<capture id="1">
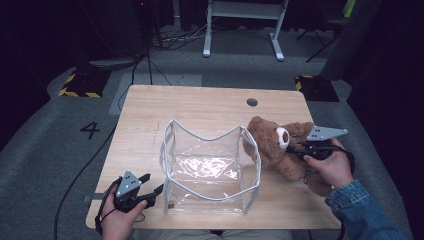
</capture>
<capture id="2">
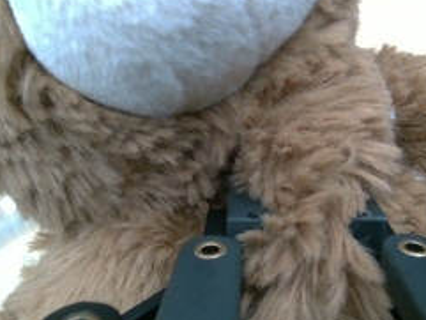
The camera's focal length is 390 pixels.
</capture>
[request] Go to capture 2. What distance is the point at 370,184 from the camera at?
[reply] ~3.2 inches
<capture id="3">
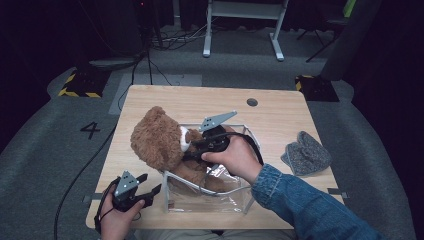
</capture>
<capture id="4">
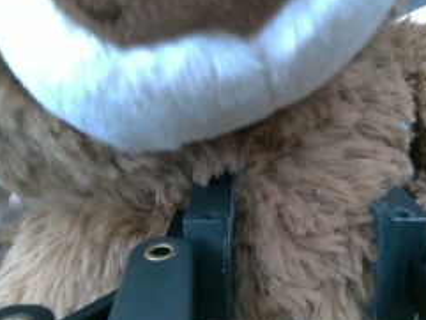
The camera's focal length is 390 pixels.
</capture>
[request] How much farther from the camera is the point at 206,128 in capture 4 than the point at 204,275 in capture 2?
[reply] 1.2 inches
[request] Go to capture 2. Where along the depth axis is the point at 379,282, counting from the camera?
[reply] ~2.7 inches
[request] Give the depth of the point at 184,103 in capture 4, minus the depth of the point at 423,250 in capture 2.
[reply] 0.8 inches
